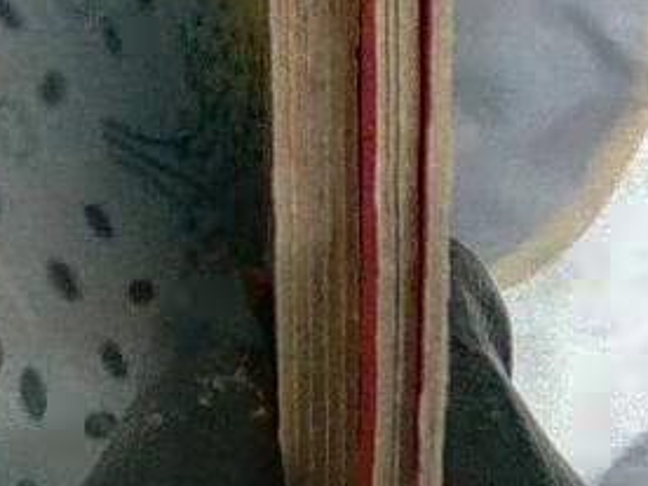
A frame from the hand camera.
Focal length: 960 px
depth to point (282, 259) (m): 0.066
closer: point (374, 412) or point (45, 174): point (374, 412)
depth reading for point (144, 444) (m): 0.069
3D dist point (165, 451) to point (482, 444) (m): 0.022
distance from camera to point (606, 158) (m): 0.223
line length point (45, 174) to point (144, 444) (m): 0.072
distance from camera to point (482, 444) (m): 0.067
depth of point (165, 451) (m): 0.067
